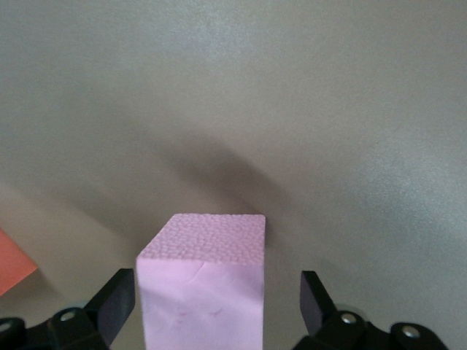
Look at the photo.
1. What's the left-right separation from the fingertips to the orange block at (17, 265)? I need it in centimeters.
Something like 14.4 cm to the left.
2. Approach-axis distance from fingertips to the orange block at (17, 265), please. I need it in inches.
Something like 1.3 in.
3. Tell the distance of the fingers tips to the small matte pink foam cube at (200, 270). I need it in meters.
approx 0.042 m
